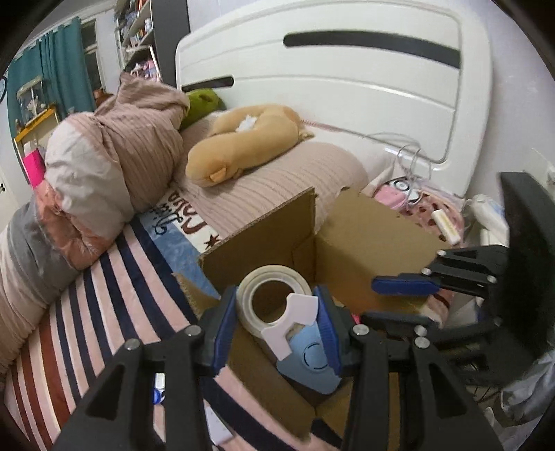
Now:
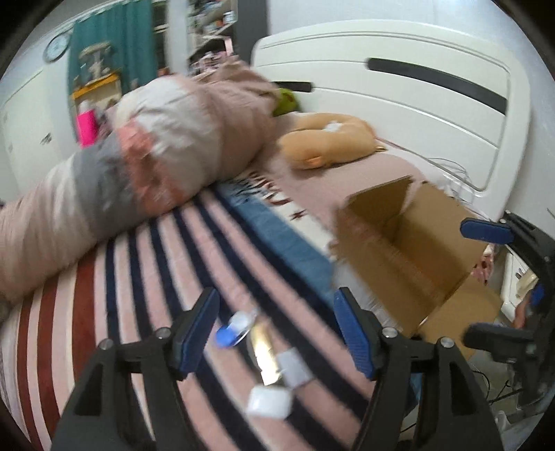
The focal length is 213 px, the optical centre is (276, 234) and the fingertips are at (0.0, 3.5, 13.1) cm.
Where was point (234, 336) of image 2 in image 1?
[156, 395]
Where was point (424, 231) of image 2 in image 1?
[345, 256]
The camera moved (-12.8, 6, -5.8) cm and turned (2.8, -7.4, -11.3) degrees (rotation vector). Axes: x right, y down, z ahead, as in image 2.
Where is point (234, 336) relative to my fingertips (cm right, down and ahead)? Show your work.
In image 1: (156, 395)
Lens distortion: too large to triangulate
Depth: about 26.8 cm
Right of the camera: about -5.9 cm
Down from the camera: about 14.2 cm
From the fingertips = (right, down, depth) - fingertips = (-5.9, 14.2, 26.8) - (0.0, 3.5, 13.1) = (-5.9, 10.7, 13.7) cm
Would the fingertips close on that exact spot? no
